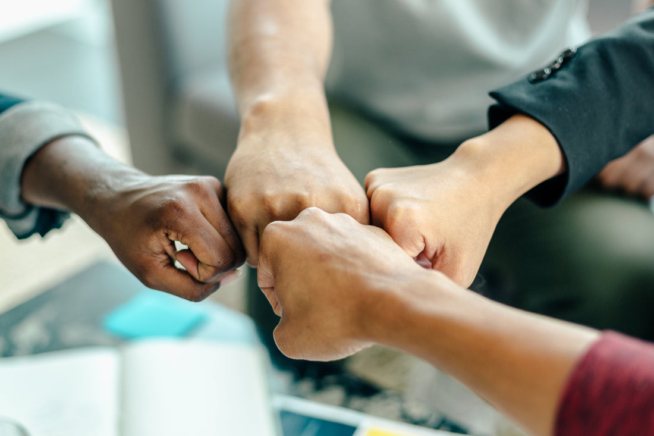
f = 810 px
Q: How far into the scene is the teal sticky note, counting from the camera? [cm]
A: 61.7 cm
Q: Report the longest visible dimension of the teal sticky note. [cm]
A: 7.8 cm
